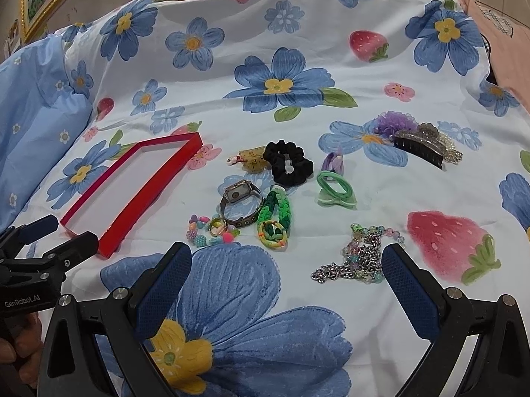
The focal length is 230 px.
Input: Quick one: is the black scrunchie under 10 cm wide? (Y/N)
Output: Y
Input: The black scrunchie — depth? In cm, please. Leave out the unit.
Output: 34.2
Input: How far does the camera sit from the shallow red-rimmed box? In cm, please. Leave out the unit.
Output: 35.0
